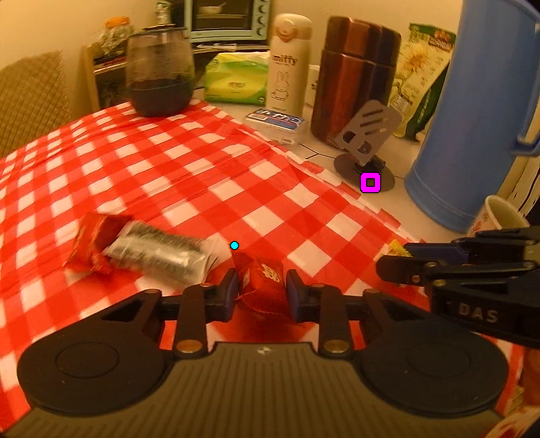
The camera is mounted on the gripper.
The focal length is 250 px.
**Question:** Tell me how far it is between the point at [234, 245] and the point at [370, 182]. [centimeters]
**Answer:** 19.4

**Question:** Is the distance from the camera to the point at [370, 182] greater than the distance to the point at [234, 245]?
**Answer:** yep

